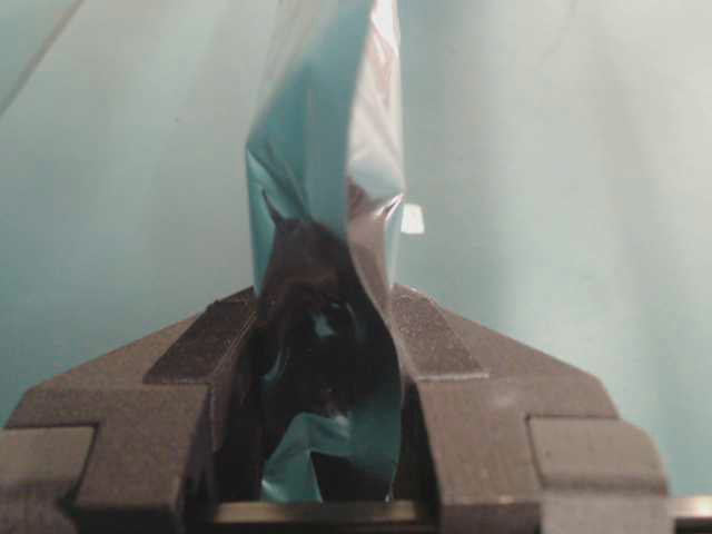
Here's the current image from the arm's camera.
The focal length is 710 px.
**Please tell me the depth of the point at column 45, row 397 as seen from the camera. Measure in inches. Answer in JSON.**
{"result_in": 3.6}

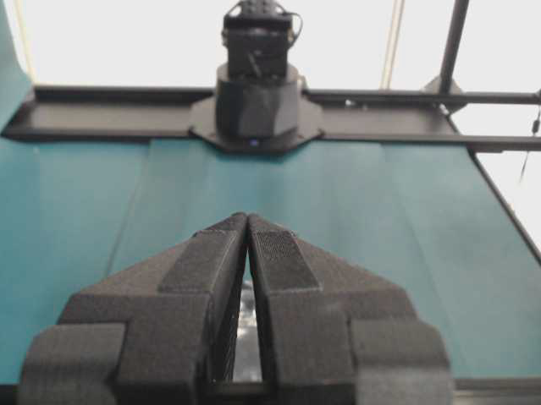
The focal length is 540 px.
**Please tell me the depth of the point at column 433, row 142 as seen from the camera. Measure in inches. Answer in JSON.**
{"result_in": 30.7}

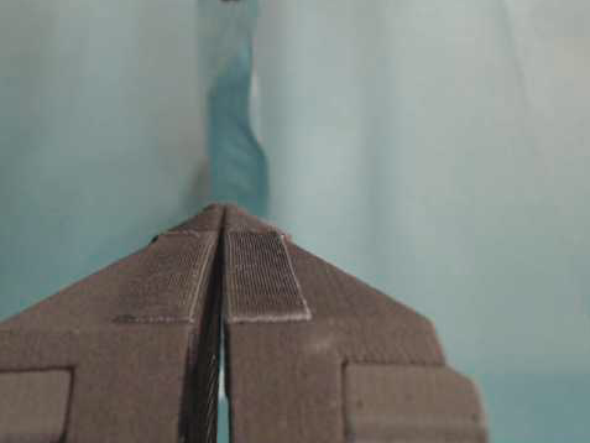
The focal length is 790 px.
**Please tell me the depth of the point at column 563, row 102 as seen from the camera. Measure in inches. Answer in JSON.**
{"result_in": 18.2}

